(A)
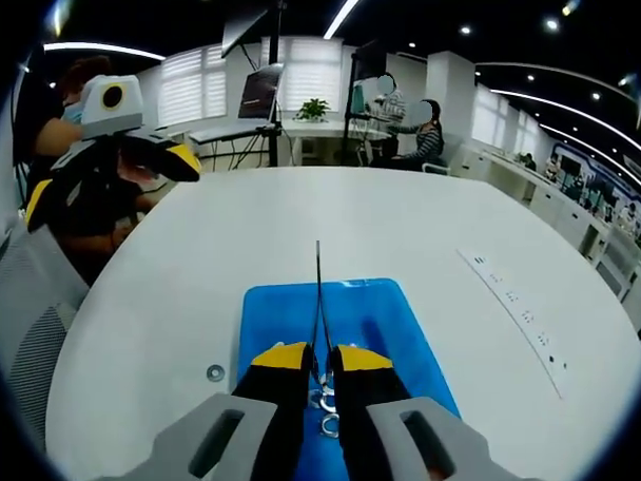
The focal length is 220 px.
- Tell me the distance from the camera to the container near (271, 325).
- Its depth is about 16.9 cm.
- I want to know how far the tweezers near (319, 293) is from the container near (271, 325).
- Around 4.9 cm.
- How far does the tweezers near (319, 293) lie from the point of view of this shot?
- I'd estimate 16.7 cm.
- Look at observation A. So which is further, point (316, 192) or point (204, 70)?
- Point (204, 70), it's more distant.
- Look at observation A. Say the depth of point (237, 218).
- Looks like 35.6 cm.
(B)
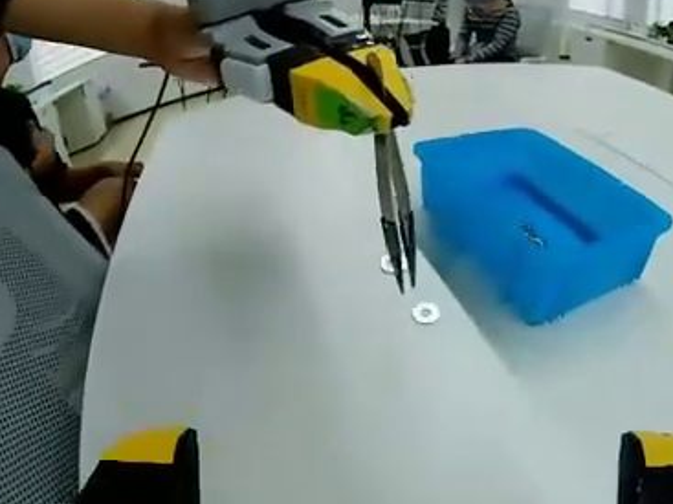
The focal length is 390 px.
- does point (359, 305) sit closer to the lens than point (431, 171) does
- Yes
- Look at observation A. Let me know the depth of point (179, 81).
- Roughly 276.6 cm from the viewpoint.
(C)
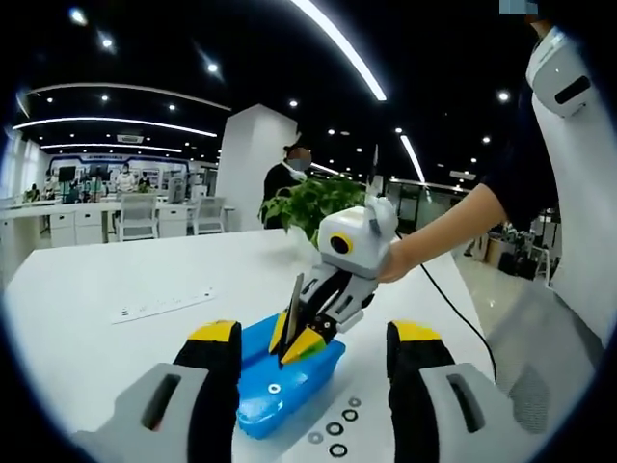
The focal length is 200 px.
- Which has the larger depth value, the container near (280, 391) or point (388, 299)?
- That's point (388, 299).
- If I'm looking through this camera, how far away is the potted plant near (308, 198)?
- 68.9 cm.
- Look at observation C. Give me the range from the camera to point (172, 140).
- Around 422.1 cm.
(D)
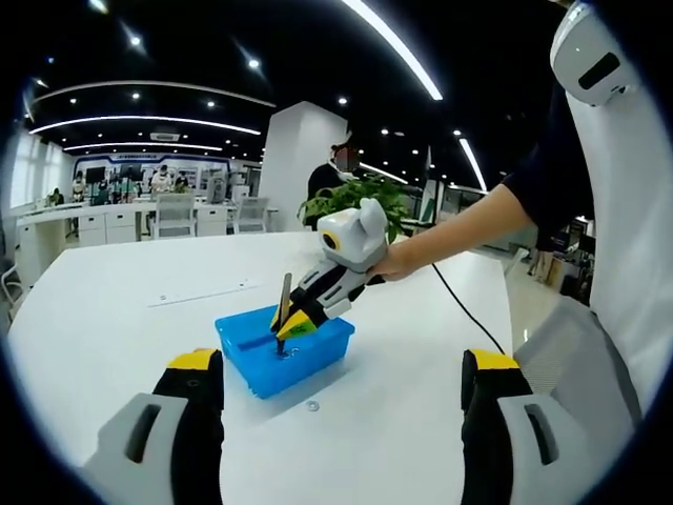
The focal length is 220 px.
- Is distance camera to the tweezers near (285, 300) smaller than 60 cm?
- Yes
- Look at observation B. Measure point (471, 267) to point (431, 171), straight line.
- 7.6 cm or so.
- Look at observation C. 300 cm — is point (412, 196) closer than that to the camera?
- No
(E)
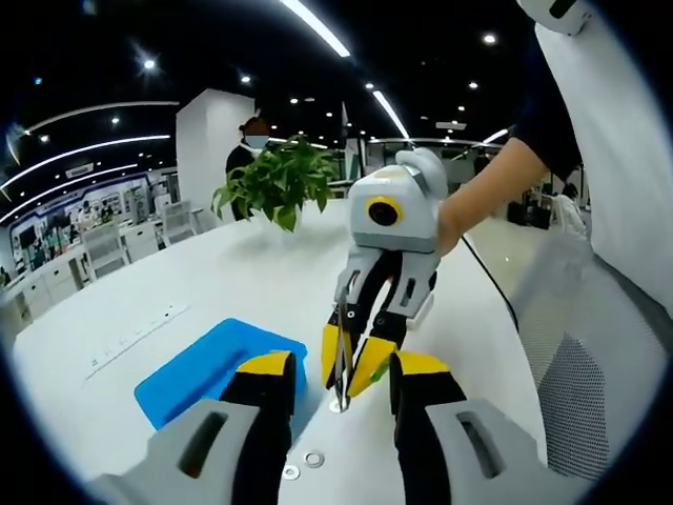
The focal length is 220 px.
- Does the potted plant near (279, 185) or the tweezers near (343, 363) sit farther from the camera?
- The potted plant.
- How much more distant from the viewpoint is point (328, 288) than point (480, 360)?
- Around 20.6 cm, I think.
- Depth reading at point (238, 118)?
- Approximately 276.9 cm.
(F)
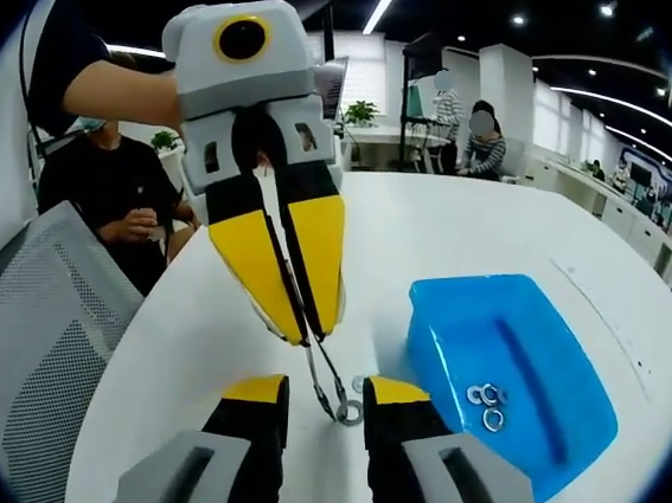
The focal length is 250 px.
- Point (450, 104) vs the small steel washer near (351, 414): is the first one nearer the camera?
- No
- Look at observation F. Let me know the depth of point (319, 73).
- It's roughly 70.2 cm from the lens.
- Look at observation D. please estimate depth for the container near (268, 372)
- I'd say 19.8 cm.
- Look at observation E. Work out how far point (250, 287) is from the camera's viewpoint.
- Close to 42.9 cm.
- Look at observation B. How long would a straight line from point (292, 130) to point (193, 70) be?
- Best guess: 26.8 cm.
